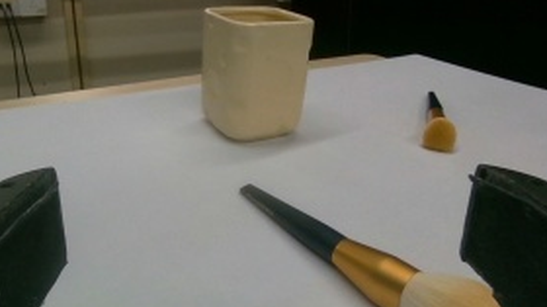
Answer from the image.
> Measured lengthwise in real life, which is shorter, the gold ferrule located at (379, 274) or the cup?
The gold ferrule
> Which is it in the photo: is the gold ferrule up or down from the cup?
Down
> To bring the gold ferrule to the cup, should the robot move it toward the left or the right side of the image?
Left
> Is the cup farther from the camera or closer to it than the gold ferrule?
Farther
